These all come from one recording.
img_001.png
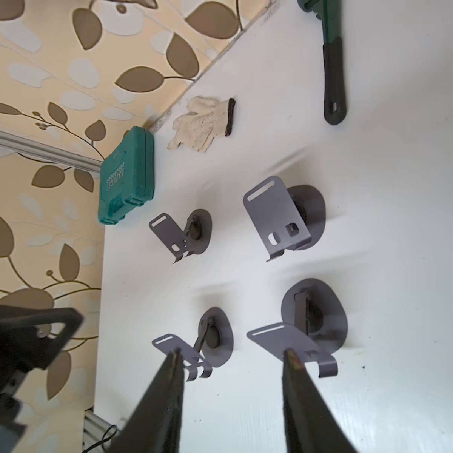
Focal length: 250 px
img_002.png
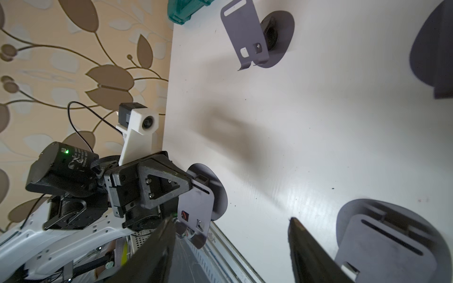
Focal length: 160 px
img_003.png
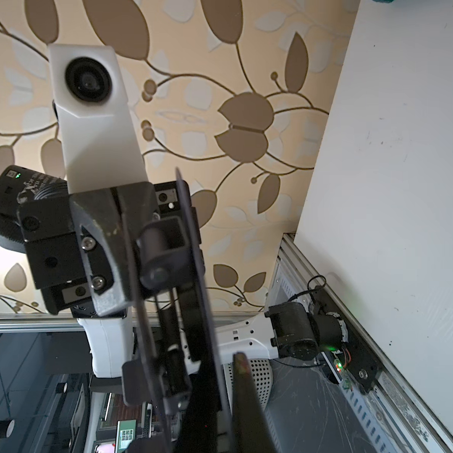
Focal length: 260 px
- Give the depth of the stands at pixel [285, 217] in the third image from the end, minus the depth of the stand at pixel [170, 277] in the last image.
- 22.6cm
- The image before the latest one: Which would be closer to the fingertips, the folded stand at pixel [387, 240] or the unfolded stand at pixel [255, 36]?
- the folded stand
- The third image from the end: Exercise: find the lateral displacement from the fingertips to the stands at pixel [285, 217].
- right by 6.2cm
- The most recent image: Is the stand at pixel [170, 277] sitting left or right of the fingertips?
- left
